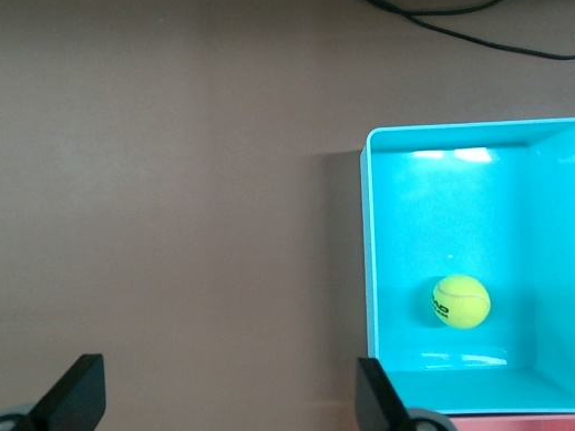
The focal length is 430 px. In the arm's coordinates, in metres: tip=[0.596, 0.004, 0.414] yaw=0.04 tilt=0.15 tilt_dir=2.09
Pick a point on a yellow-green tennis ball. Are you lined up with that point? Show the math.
Yellow-green tennis ball: at (462, 300)
Where the gripper would land: (273, 262)
Error right in the picture ≈ 0.225 m
Error up in the picture ≈ -0.041 m
Picture right, in the arm's axes = (cos(yaw), sin(yaw)) = (cos(0.04), sin(0.04)) = (0.999, 0.040)
Picture up, in the arm's axes = (-sin(yaw), cos(yaw)) = (-0.040, 0.999)
Move = error right * picture right + error up * picture up = 0.225 * (0.999, 0.040) + (-0.041) * (-0.040, 0.999) = (0.226, -0.032) m
Goal = tip + move = (0.596, 0.004) + (0.226, -0.032) = (0.822, -0.028) m
Distance to move = sqrt(0.226^2 + (-0.032)^2) = 0.228 m
Lined up (within 0.02 m)? 0.228 >= 0.02, so no
